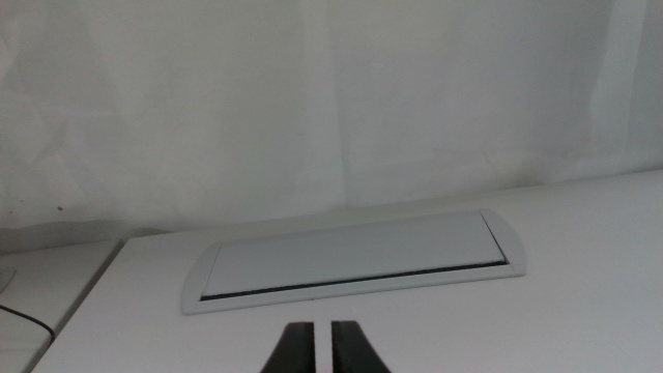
### For this photo, is the point at <573, 173> or the point at <207, 345> closer to the camera?
the point at <207, 345>

### Give the 3D distance separating the point at <383, 253> and the point at <658, 289>. Measure in centimetres.
~23.5 cm

### Let me know the depth of the point at <278, 168>. Measure in centimetres.
~56.6 cm

### Compared with the point at <383, 253>, is the point at <658, 289> closer to the camera? Answer yes or no.
yes

